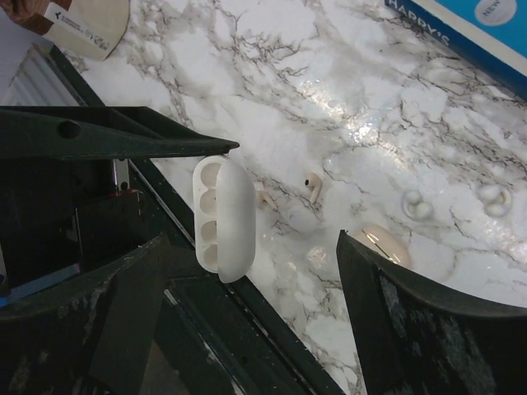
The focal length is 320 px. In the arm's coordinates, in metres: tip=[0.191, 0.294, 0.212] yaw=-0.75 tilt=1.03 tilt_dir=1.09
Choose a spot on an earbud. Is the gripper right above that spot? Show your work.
Earbud: at (314, 183)
Spot straight below the gripper: (340, 236)
Offset right in the image ≈ -0.022 m
Offset up in the image ≈ 0.053 m
Image right, in the arm's axes = (cos(yaw), sin(yaw)) = (cos(-0.75), sin(-0.75)) = (0.732, -0.682)
Image up, in the arm's axes = (-sin(yaw), cos(yaw)) = (0.682, 0.732)
Move = offset right × image right + offset up × image up = -0.022 × (0.732, -0.682) + 0.053 × (0.682, 0.732) = (0.020, 0.054) m
New position = tip + move = (0.191, 0.294) + (0.020, 0.054) = (0.211, 0.348) m
Length of the move = √(0.020² + 0.054²) = 0.058 m
Lined up (within 0.02 m)? 0.058 ≥ 0.02, so no
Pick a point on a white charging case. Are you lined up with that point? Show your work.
White charging case: at (222, 184)
Spot straight below the gripper: (340, 236)
Offset right in the image ≈ -0.020 m
Offset up in the image ≈ 0.028 m
Image right, in the arm's axes = (cos(yaw), sin(yaw)) = (cos(-0.75), sin(-0.75)) = (0.732, -0.682)
Image up, in the arm's axes = (-sin(yaw), cos(yaw)) = (0.682, 0.732)
Move = offset right × image right + offset up × image up = -0.020 × (0.732, -0.682) + 0.028 × (0.682, 0.732) = (0.004, 0.034) m
New position = tip + move = (0.191, 0.294) + (0.004, 0.034) = (0.195, 0.328) m
Length of the move = √(0.004² + 0.034²) = 0.034 m
Lined up (within 0.02 m)? 0.034 ≥ 0.02, so no
